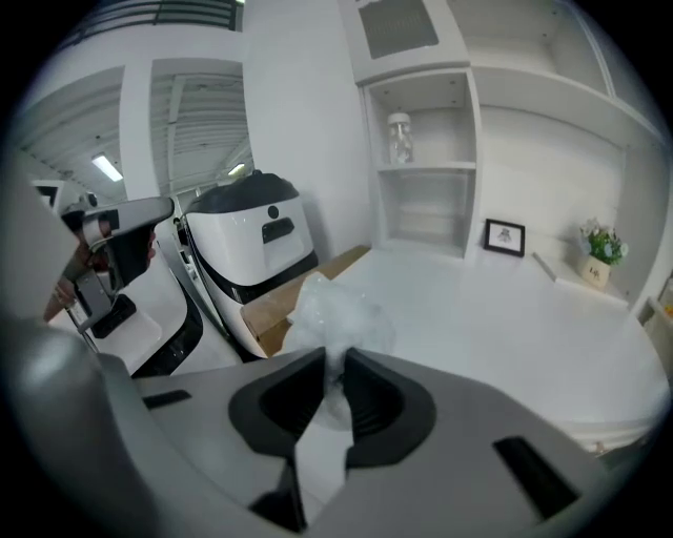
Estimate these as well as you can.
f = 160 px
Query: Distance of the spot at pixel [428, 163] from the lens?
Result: 31.4 cm
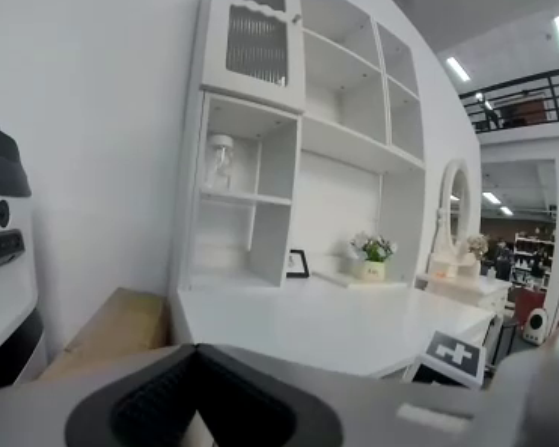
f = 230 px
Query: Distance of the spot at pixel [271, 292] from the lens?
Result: 61.5 cm
